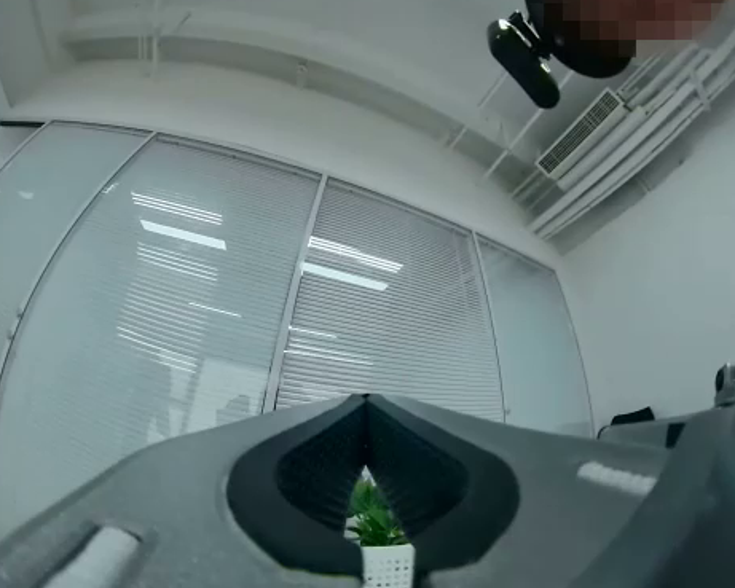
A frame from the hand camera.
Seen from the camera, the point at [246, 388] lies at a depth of 0.75 metres.
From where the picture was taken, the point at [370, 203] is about 1.39 metres away.
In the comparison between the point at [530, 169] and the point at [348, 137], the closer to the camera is the point at [348, 137].
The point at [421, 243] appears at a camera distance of 1.40 metres.
